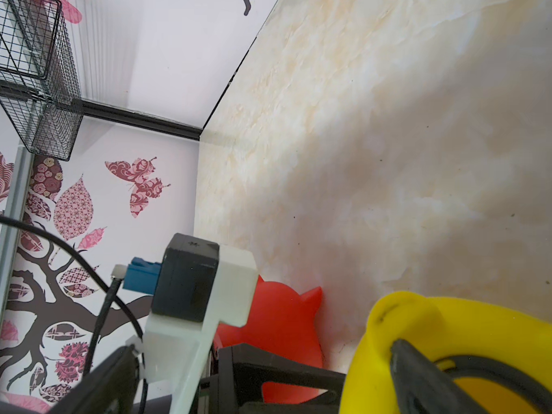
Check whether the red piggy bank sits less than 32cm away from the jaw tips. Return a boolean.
true
